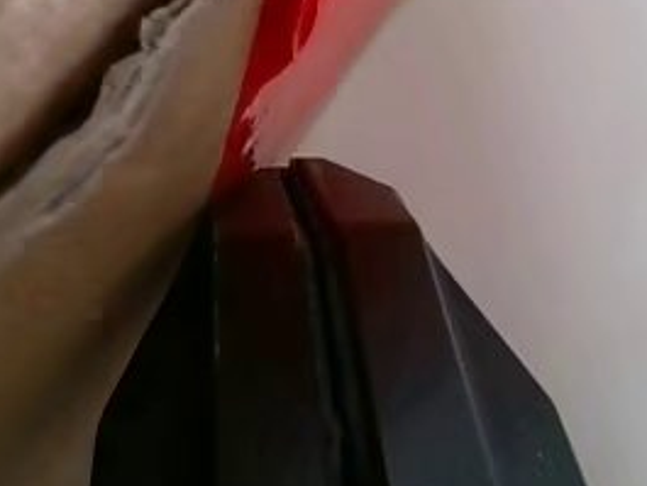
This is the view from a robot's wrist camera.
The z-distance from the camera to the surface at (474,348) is 6.9 cm.
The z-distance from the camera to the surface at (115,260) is 6.7 cm.
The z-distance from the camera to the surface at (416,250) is 7.3 cm.
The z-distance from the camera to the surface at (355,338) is 6.6 cm.
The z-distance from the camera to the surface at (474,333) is 6.9 cm.
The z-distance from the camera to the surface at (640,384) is 11.2 cm.
